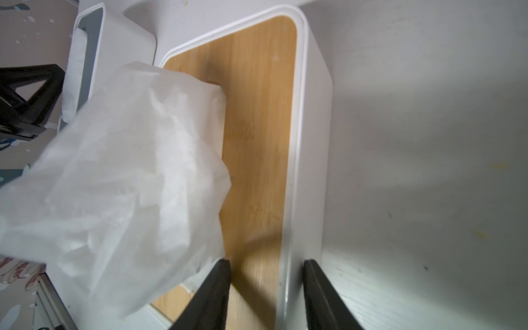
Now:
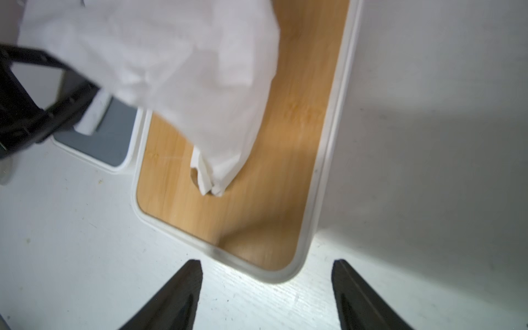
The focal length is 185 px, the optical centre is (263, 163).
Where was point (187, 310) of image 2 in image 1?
on the gripper
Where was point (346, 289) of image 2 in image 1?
on the gripper
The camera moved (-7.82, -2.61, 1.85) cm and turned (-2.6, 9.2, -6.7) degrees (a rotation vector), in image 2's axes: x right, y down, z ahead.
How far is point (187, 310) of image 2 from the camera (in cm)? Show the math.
Match in image 1: it moves with the camera, so can't triangulate
Depth by eye ≈ 8.2 cm
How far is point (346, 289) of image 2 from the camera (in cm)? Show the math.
Match in image 1: it moves with the camera, so can't triangulate
Depth by eye ≈ 7.8 cm
